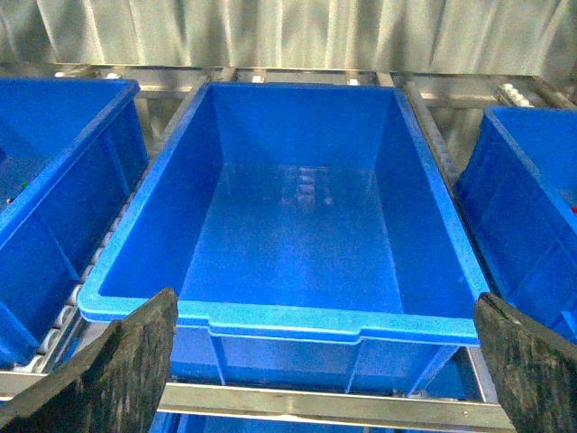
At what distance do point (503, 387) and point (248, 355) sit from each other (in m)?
0.29

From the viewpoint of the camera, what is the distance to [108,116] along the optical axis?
557 mm

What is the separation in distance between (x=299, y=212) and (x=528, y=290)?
1.181 feet

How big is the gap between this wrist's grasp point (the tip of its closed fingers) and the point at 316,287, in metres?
0.43

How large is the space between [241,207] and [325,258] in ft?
0.63

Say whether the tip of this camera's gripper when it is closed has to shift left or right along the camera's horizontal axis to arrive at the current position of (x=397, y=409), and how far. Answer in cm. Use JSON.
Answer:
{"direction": "right", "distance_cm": 10.6}

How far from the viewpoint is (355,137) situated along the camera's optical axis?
70.4 centimetres

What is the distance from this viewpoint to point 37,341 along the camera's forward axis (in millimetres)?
430

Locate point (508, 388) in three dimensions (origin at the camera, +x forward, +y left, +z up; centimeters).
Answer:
(8.8, -5.5, -4.1)

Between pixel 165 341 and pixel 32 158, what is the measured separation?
849 millimetres

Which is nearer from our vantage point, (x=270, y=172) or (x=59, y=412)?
(x=59, y=412)

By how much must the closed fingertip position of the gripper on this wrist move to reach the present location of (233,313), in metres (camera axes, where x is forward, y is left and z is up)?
(0.186, 0.052, -0.052)

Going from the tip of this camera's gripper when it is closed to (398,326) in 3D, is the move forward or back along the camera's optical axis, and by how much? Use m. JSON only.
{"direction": "forward", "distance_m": 0.181}

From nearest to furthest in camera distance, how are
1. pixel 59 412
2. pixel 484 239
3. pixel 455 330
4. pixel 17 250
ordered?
pixel 59 412 → pixel 455 330 → pixel 17 250 → pixel 484 239

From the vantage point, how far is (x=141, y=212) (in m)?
0.38

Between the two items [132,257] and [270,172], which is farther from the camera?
[270,172]

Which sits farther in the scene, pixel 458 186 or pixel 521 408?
pixel 458 186

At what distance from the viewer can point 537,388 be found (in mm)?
78

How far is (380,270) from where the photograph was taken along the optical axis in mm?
543

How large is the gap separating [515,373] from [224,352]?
11.98 inches

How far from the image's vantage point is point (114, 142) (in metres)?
0.60

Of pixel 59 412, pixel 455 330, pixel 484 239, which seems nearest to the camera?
pixel 59 412

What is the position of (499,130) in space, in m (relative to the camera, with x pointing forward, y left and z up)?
(0.541, -0.321, 0.139)

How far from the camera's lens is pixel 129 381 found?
0.08 meters

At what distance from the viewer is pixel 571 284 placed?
384 millimetres

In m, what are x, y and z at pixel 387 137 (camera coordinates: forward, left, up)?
(0.657, -0.182, 0.154)

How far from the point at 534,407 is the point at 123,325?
0.10 meters
